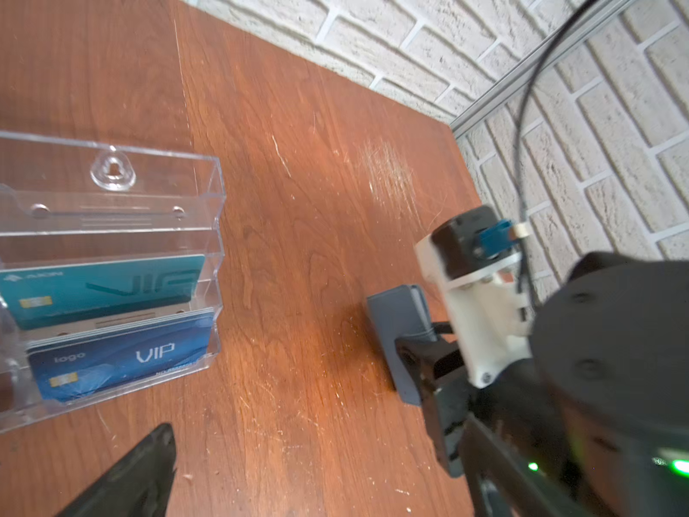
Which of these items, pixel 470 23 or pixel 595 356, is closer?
pixel 595 356

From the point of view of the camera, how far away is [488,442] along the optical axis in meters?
0.082

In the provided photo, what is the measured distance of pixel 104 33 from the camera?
0.256 metres

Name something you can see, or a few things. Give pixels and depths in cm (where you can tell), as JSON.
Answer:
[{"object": "clear acrylic rack", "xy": [92, 201]}, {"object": "blue VIP card", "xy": [119, 358], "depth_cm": 15.3}, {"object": "card holder", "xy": [398, 331], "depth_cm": 28.6}, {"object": "teal card", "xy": [102, 286], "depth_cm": 14.0}]

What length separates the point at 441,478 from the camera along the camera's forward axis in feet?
1.031

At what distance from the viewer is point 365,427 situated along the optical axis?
0.278 m

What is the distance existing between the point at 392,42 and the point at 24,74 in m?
0.470

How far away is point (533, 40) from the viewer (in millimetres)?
593

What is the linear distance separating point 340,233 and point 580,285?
0.259 metres

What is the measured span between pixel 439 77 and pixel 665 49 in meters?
0.324

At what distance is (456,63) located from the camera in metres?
0.576

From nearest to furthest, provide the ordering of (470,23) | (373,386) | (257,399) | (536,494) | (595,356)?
(536,494)
(595,356)
(257,399)
(373,386)
(470,23)

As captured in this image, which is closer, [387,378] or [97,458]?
[97,458]

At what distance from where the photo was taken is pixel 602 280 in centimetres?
11.2

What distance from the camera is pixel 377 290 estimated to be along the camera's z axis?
1.171ft

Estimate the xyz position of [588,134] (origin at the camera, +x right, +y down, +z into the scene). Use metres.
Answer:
(0.435, -0.208, 0.576)

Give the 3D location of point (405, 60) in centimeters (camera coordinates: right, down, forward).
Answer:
(10.3, -32.2, 53.0)

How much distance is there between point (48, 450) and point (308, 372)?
176 millimetres
